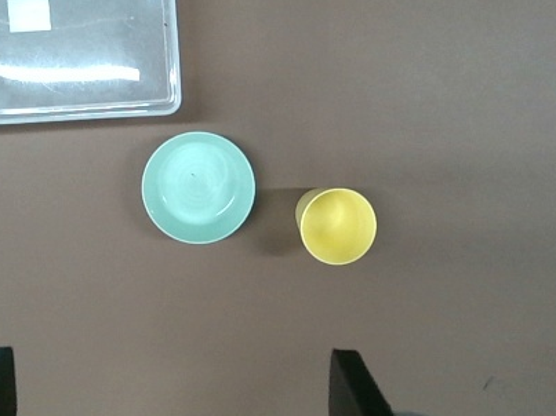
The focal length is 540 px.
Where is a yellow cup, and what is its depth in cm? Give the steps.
Pixel: (334, 218)
Opposite edges: (298, 227), (375, 227)
Apparent size = 375 - 298 = 77 px
Actual size ≈ 7.7 cm
Depth = focal length * actual size / apparent size = 540 * 7.7 / 77 = 54.0 cm
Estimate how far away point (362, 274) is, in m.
0.62
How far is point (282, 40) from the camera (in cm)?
58.9
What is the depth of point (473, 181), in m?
0.61
